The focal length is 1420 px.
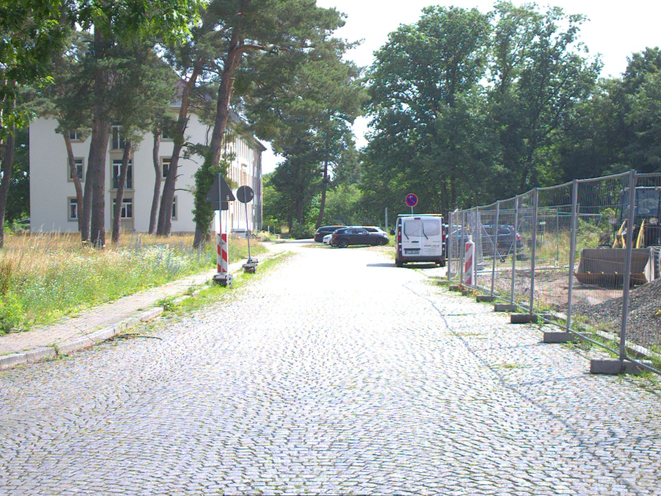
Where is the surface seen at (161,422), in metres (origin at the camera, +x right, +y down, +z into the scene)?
(-1.29, 1.32, 10.82)

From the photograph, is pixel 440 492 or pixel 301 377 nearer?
pixel 440 492

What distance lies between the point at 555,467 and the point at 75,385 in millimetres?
6262

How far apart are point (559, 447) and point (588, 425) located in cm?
107

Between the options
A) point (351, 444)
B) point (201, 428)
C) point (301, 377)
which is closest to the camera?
point (351, 444)

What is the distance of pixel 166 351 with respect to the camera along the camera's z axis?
1681 cm

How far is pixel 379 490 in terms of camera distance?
315 inches

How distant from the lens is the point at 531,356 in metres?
15.8

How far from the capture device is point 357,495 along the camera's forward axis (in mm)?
7784

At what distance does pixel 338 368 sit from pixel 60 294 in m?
10.6

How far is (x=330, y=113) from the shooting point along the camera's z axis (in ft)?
220

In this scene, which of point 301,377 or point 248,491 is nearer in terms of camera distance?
point 248,491

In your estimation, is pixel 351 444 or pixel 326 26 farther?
pixel 326 26

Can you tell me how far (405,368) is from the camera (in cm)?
1451

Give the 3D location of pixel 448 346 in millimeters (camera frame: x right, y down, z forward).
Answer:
(1416, 1171, 17074)

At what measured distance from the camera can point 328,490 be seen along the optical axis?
8.03 metres

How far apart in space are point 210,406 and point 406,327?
8662 mm

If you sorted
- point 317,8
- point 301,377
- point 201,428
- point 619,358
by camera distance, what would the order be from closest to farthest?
point 201,428 < point 301,377 < point 619,358 < point 317,8

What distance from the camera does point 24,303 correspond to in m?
20.2

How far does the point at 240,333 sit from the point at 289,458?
10444 millimetres

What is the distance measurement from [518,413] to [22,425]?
3.85 m

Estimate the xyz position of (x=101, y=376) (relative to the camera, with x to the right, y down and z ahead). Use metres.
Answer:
(-2.34, 1.30, 14.42)

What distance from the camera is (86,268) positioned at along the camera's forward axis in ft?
93.1
